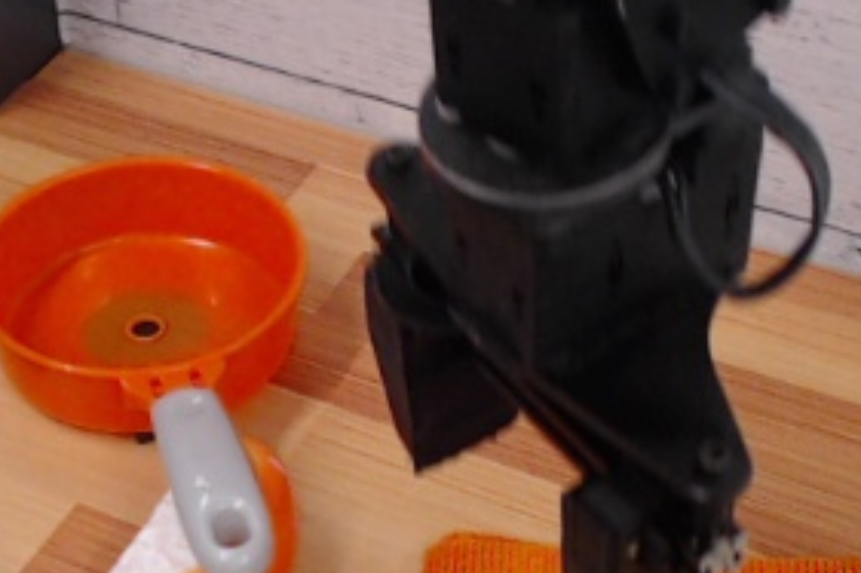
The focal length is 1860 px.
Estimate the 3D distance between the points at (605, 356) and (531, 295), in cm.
2.3
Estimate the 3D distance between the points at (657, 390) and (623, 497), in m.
0.02
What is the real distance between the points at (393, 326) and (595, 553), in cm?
6.4
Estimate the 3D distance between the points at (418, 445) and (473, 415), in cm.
1.3
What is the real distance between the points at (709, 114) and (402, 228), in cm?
8.0
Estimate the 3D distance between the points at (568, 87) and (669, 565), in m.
0.09
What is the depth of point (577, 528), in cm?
32.5
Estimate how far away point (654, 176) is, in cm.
28.7
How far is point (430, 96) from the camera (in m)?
0.30
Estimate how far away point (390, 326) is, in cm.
36.0
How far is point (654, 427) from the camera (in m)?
0.31
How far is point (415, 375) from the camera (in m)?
0.37
